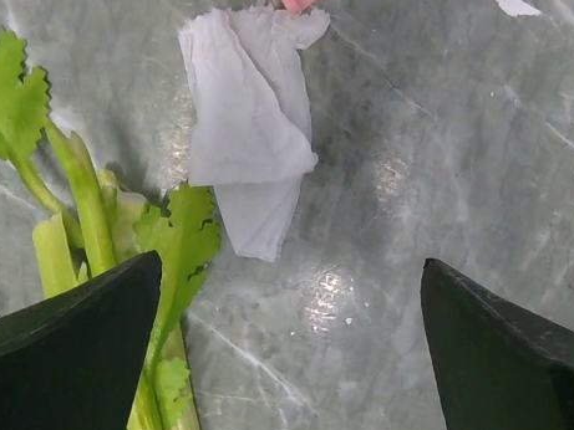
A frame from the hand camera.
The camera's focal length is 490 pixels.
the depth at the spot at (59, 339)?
93 mm.
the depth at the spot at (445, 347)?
120 mm.
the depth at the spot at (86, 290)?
113 mm.
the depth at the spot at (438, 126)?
197 mm.
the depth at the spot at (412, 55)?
189 mm.
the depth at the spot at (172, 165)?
202 mm.
